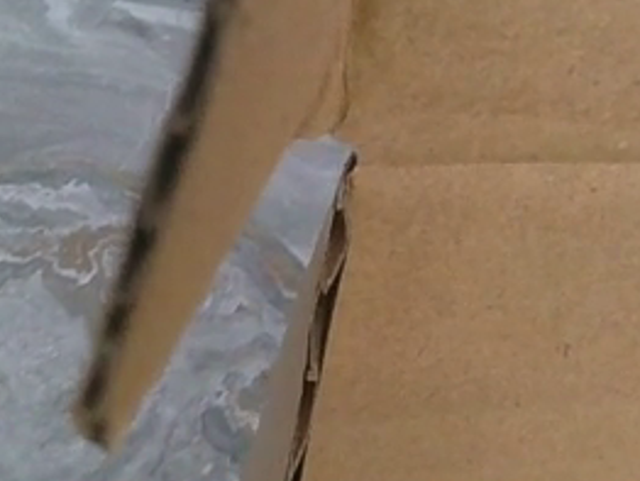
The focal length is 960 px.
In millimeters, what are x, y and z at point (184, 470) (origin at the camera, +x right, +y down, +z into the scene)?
(-40, 67, 283)

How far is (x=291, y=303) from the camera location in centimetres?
32.8

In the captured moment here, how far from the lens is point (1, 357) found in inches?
11.13

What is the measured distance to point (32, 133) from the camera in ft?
1.09

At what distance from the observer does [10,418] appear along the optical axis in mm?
273

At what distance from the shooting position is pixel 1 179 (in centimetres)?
31.8

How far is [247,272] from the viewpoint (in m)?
0.33

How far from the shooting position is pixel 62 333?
0.963 ft

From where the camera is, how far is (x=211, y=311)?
0.32 m

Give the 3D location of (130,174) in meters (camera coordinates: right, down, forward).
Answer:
(-0.068, -0.024, 0.337)

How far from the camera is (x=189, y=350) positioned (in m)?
0.30
